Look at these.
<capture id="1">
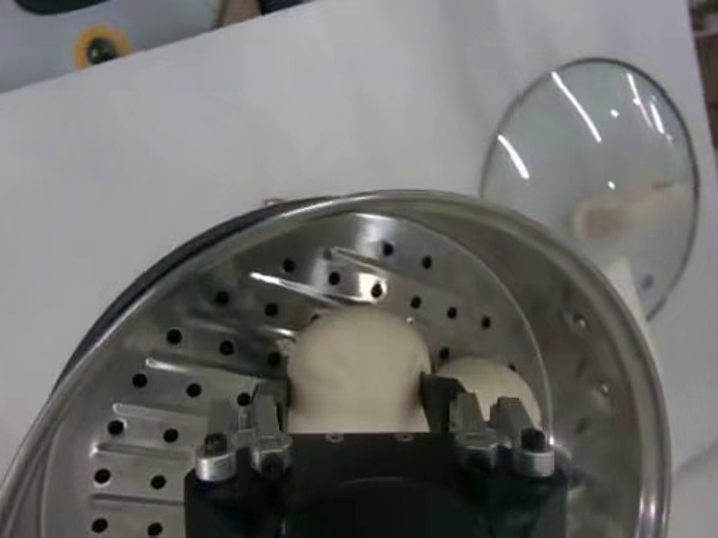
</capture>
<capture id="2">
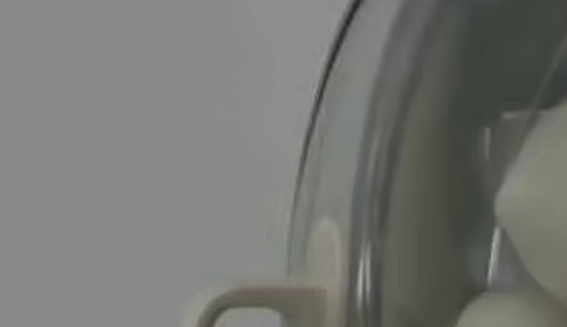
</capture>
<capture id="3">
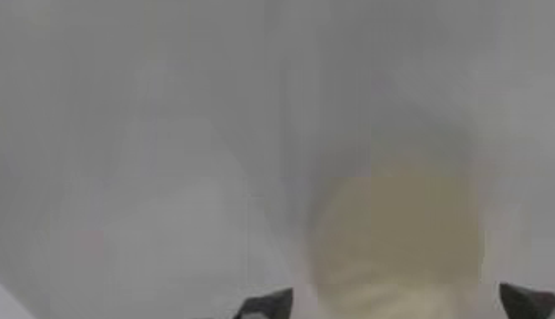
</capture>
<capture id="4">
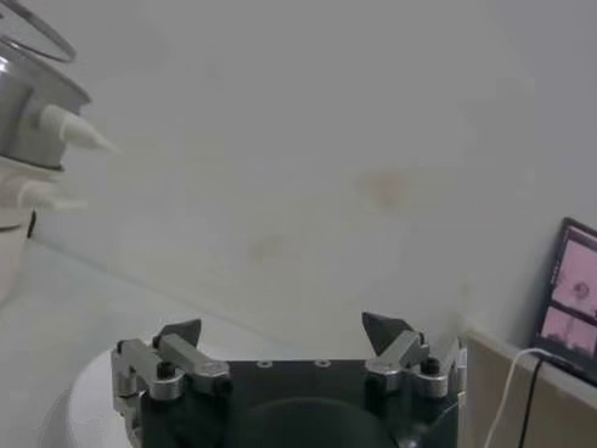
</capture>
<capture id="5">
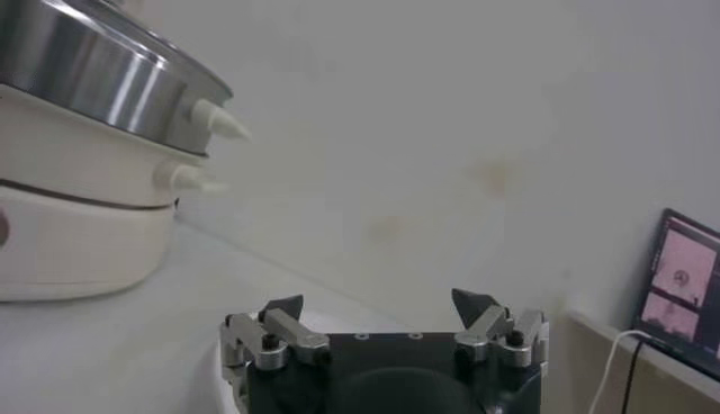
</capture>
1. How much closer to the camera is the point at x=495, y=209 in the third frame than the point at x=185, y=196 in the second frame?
25.7 cm.
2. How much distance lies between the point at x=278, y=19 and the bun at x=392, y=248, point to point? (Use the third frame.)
About 11.3 cm.
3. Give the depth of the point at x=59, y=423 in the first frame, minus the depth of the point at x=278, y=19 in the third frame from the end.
-8.4 cm.
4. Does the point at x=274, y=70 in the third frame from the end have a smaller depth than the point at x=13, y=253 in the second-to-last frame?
Yes.
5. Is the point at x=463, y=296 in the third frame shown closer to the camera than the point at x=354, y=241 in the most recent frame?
Yes.
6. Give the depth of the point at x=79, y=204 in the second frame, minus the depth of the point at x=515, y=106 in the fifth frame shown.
-19.6 cm.
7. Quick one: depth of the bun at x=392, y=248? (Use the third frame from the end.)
About 25.1 cm.
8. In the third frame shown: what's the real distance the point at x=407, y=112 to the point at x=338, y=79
About 3.5 cm.
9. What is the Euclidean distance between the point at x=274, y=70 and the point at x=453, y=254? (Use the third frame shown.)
About 12.2 cm.
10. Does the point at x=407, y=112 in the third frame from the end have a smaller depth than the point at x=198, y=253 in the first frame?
No.
